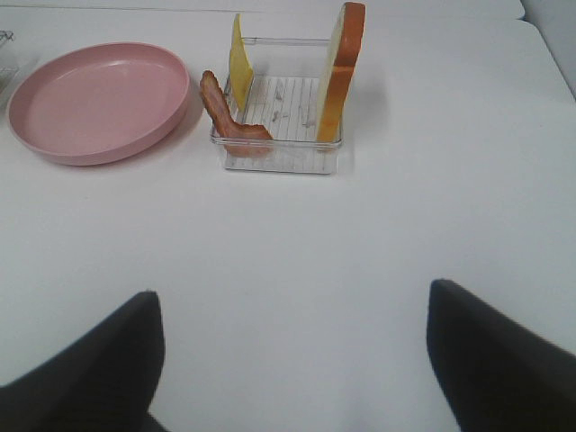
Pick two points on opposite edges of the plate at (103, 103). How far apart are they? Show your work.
Physical span ≈ 20.1 cm
Edge pixels: (10, 126), (189, 81)
Span in the image = √((189 - 10)² + (126 - 81)²) = 185 px
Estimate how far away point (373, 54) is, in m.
0.617
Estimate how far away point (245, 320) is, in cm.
37.4
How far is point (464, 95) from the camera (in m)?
0.557
